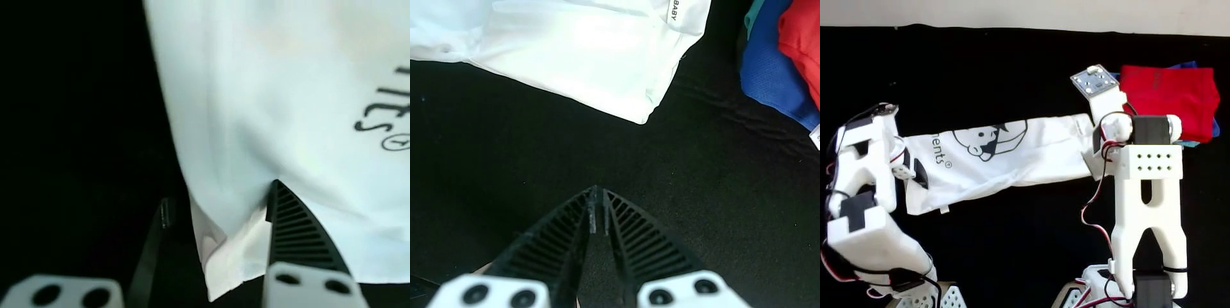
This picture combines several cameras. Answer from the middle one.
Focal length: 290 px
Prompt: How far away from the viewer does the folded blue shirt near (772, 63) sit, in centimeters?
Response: 18 centimeters

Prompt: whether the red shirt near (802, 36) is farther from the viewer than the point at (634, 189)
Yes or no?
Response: no

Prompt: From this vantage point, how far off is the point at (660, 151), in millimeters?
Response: 254 millimeters

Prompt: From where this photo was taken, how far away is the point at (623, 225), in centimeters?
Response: 11 centimeters

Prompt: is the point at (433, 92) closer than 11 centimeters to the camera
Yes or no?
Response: no

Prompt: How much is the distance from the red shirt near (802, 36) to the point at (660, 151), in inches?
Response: 5 inches

